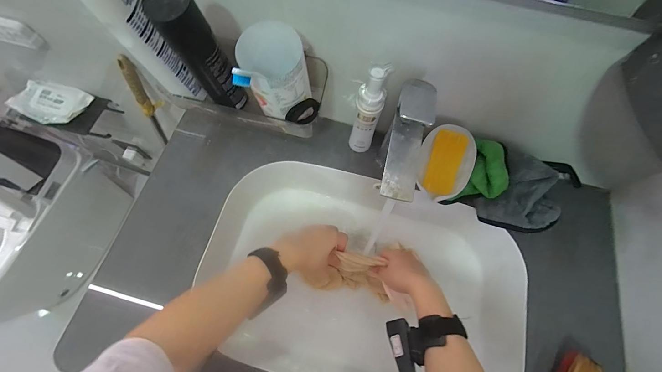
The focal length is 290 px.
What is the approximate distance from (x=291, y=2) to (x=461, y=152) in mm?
323

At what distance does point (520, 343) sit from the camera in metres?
0.44

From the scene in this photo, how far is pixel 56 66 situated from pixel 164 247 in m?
0.70

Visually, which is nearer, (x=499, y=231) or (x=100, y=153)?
(x=499, y=231)

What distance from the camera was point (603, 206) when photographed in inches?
20.12

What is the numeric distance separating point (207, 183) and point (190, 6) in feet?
0.92

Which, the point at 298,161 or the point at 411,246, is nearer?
the point at 298,161

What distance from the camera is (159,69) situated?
381 mm

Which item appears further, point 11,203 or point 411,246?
point 11,203

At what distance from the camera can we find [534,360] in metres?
0.43

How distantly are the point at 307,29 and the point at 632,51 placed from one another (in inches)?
14.36

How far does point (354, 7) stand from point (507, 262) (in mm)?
464

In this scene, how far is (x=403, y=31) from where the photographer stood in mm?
384

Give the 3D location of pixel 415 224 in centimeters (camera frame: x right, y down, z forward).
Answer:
(17.6, 8.0, 60.3)

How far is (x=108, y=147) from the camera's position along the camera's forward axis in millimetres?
1018

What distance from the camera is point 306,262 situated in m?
0.43

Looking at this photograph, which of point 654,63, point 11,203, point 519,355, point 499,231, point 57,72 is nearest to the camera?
point 654,63

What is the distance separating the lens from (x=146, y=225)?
0.46 meters

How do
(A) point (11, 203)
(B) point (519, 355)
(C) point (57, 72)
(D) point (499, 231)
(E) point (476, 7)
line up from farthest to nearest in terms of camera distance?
(A) point (11, 203) > (C) point (57, 72) > (D) point (499, 231) > (B) point (519, 355) > (E) point (476, 7)

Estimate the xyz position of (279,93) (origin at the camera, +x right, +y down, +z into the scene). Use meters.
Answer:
(-0.066, -0.119, 0.371)

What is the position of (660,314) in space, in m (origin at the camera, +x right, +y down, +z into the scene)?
(0.469, 0.184, 0.412)

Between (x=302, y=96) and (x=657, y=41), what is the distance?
36.8cm

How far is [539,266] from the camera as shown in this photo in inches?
18.65
